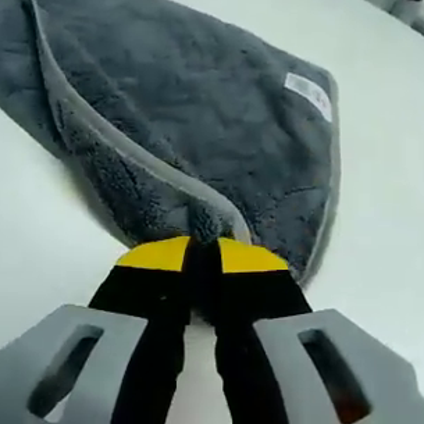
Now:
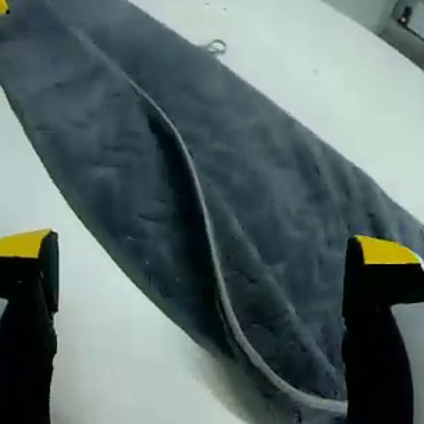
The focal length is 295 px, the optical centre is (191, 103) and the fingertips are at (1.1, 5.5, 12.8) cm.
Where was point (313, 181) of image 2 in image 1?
[174, 28]
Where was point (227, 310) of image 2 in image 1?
[60, 96]
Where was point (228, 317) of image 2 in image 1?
[60, 99]
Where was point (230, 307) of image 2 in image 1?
[64, 92]
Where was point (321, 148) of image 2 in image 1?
[190, 12]
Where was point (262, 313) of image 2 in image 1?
[102, 112]
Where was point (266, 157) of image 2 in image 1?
[126, 17]
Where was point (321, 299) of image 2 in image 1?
[173, 105]
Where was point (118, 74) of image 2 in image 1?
out of view
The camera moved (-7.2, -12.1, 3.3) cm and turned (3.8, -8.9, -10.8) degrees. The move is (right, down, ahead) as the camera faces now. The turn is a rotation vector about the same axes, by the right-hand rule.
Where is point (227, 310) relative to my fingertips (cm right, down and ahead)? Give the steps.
Same point in image 1: (60, 96)
Lens distortion: too large to triangulate
Estimated depth: about 13.8 cm
Right of the camera: about 2.1 cm
Down from the camera: about 11.9 cm
From the fingertips = (right, down, depth) - fingertips = (2.1, 11.9, 13.8) - (1.1, 5.5, 12.8) = (1.0, 6.4, 1.0) cm
Would closing now pinch that exact spot? no
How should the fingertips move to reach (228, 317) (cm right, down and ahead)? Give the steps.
Same point in image 1: (60, 99)
Lens distortion: too large to triangulate
Estimated depth: about 13.5 cm
Right of the camera: about 2.1 cm
Down from the camera: about 12.2 cm
From the fingertips = (right, down, depth) - fingertips = (2.1, 12.2, 13.5) - (1.1, 5.5, 12.8) = (1.0, 6.7, 0.7) cm
Would closing now pinch that exact spot? no
